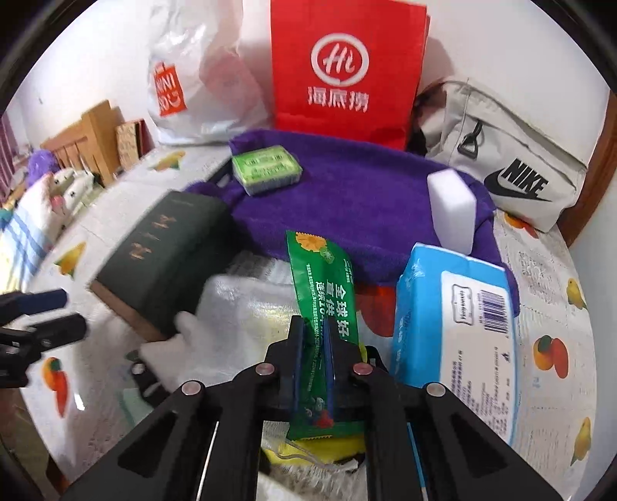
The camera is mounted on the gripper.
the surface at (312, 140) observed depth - 31.8 cm
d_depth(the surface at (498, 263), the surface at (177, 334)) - 4.5 cm
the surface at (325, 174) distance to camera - 30.4 cm
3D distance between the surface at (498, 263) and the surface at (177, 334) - 28.6 cm
